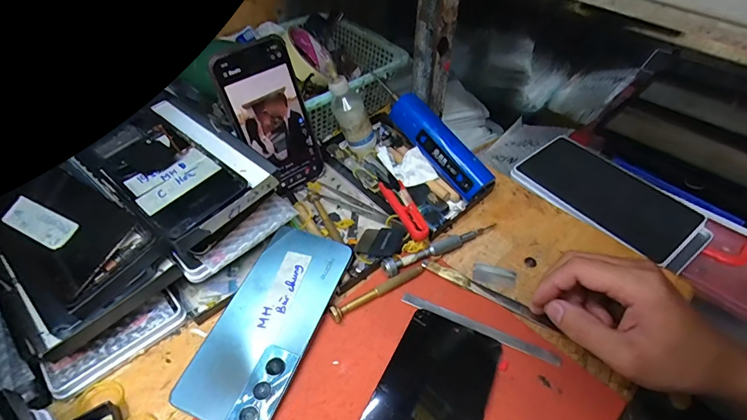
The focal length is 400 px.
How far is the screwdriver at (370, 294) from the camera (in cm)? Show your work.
Edges: (331, 317), (419, 264)
Real span across the line of sight ≈ 8.8 cm
Span in pixels = √((419 - 331)² + (317 - 264)²) = 103 px
Distance from the camera = focal length × real span / span in pixels = 400 × 8.8 / 103 = 34.2 cm
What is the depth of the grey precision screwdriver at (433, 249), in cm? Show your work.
Edges: (382, 268), (496, 225)
Real span across the line of sight ≈ 11.3 cm
Span in pixels = √((496 - 382)² + (268 - 225)²) = 122 px
Distance from the camera = focal length × real span / span in pixels = 400 × 11.3 / 122 = 37.0 cm
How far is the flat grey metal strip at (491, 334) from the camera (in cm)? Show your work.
Edges: (402, 296), (561, 362)
Real span across the line of sight ≈ 14.0 cm
Span in pixels = √((561 - 402)² + (362 - 296)²) = 172 px
Distance from the camera = focal length × real span / span in pixels = 400 × 14.0 / 172 = 32.6 cm
